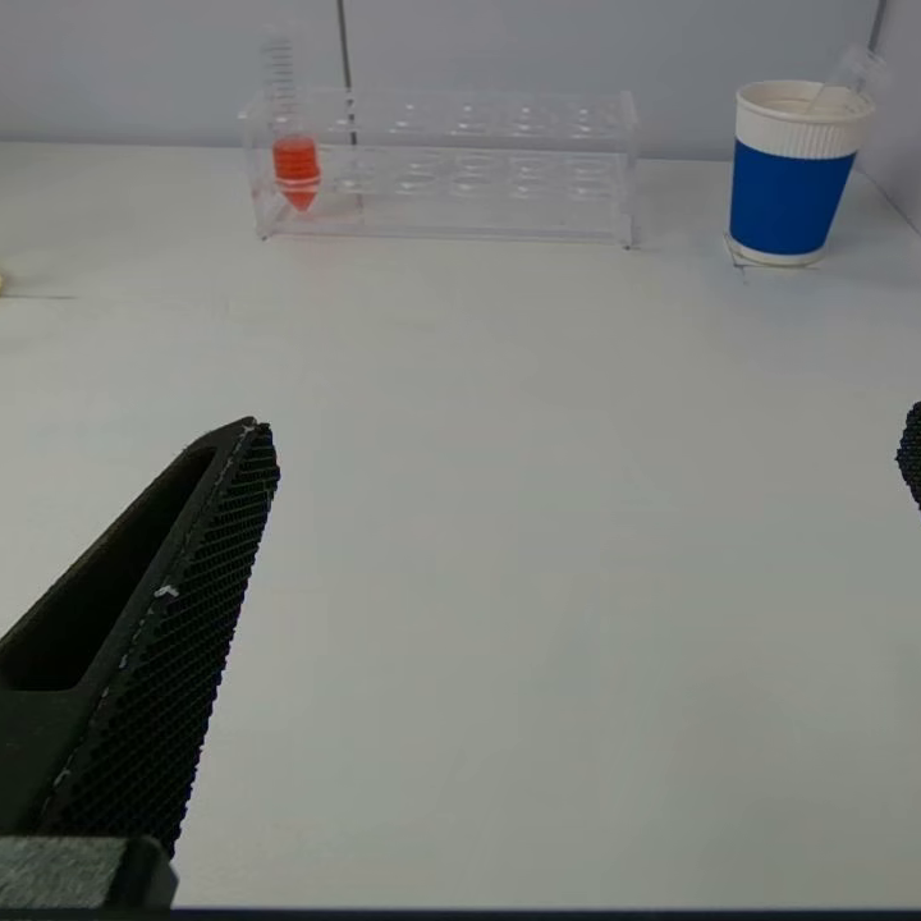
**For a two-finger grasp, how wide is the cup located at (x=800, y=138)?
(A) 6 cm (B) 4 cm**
A

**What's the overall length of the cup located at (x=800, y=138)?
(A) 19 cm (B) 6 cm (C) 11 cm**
C

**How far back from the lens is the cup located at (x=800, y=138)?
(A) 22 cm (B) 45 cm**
B

